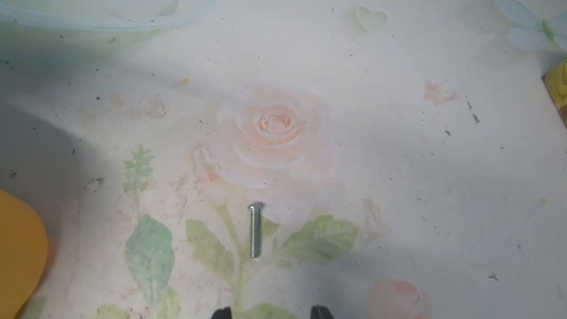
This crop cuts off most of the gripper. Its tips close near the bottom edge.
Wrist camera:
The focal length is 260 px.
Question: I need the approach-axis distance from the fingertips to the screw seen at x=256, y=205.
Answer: 95 millimeters forward.

